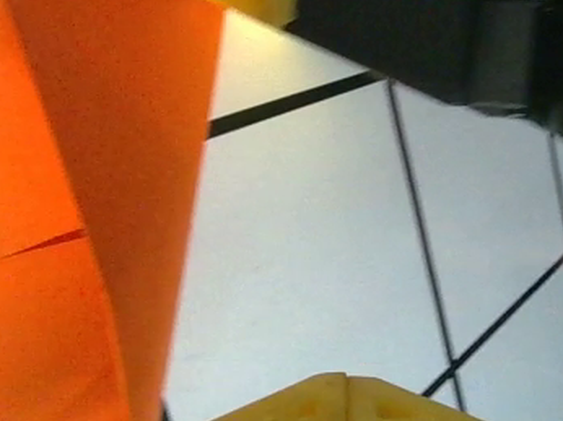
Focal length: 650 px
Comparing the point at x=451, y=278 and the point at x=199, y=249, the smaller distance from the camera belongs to the point at x=199, y=249.
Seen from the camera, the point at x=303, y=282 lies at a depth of 16.7 centimetres.
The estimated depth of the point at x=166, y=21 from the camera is 13.7 centimetres.
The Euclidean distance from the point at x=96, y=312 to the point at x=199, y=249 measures 2.7 centimetres.
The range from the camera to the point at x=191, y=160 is 14.2 centimetres.
